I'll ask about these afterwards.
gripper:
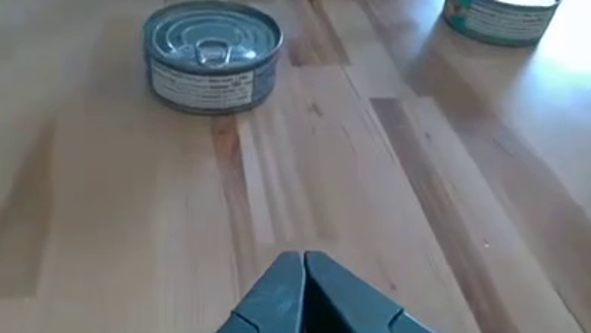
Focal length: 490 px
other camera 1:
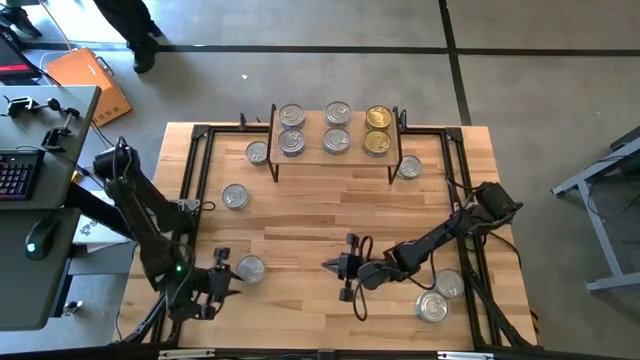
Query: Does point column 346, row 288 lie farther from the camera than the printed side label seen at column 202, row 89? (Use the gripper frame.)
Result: no
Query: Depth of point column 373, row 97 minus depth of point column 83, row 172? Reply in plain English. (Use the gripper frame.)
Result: 8.1 centimetres.
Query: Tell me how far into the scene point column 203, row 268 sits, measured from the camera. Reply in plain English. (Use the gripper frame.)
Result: I'd estimate 21.0 centimetres.
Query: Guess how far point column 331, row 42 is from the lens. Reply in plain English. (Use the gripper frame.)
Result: Point column 331, row 42 sits about 37.2 centimetres away.
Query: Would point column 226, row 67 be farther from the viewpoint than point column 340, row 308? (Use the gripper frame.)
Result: yes
